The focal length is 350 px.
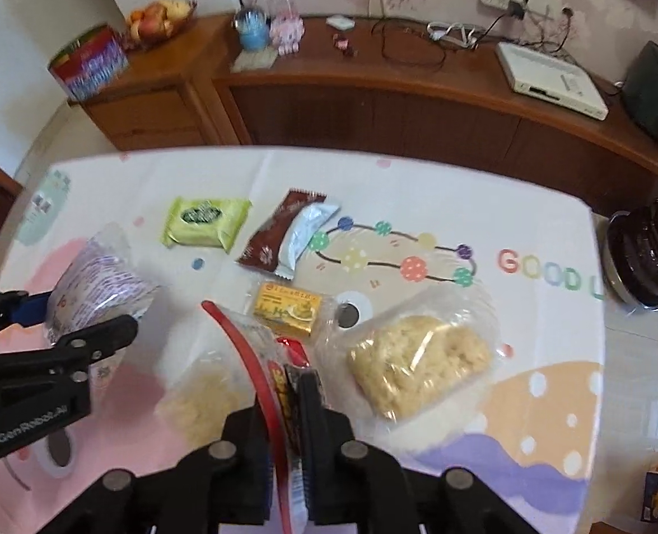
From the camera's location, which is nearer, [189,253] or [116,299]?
[116,299]

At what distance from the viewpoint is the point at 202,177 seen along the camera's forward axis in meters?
0.302

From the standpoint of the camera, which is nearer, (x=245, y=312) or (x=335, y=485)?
(x=335, y=485)

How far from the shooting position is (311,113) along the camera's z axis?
3.148 ft

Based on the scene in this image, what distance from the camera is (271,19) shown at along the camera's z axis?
2.849 ft

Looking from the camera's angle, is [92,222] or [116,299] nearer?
[116,299]

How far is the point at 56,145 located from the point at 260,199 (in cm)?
203.7

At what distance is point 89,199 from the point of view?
0.314 metres

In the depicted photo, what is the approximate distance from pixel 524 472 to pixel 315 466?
20.2 centimetres

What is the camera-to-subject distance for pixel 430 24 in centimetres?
88.6

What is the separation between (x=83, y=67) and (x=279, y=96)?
1.936 ft

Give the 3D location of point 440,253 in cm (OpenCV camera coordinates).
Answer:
(8.4, -1.1, 24.9)

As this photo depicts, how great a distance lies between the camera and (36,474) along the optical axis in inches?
7.52

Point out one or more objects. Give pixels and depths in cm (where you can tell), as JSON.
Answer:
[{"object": "cartoon-print table cover", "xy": [508, 334], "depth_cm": 22.0}, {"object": "yellow packet", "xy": [290, 309], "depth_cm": 22.1}, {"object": "green packet", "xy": [206, 220], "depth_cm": 26.1}, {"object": "wooden sideboard", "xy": [396, 110], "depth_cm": 87.2}, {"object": "brown packet", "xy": [270, 239], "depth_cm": 24.3}, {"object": "thin red-edged snack packet", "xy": [279, 401]}]

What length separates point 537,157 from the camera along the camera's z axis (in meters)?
0.866

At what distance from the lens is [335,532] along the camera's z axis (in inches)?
6.88

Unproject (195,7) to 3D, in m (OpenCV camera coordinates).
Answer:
(-0.374, -0.826, 0.782)

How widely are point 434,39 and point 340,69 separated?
34.8 cm
